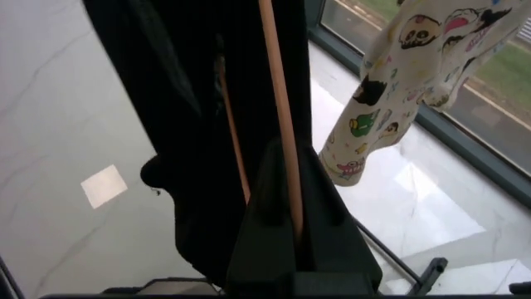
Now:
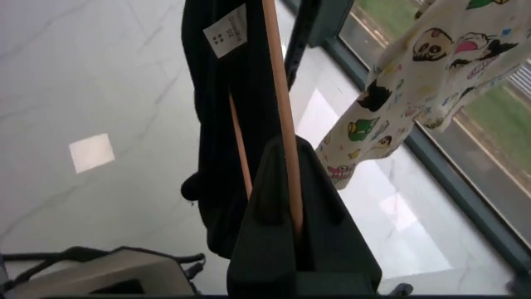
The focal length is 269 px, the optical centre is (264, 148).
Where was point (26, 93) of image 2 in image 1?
[31, 142]
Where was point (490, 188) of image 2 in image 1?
[506, 144]
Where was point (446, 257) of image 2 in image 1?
[474, 218]
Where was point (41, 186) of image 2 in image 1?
[62, 230]
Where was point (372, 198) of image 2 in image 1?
[387, 177]
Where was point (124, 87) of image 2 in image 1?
[122, 117]
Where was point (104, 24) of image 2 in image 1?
[91, 59]
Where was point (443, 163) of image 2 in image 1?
[452, 127]
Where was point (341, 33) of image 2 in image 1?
[323, 20]
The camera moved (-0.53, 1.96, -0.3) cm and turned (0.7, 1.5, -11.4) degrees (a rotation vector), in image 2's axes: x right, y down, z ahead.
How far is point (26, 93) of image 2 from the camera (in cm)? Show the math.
In image 1: (31, 142)
Lens distortion: too large to triangulate
Depth by eye: about 106.1 cm
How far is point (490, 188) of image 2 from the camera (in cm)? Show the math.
In image 1: (506, 144)
Lens distortion: small
Without the rotation = (506, 144) rotated by (-0.7, -1.5, 11.4) degrees = (490, 194)
Shift in y = 194 - 188 = 6 px, too small to triangulate
Depth by eye: about 122.2 cm
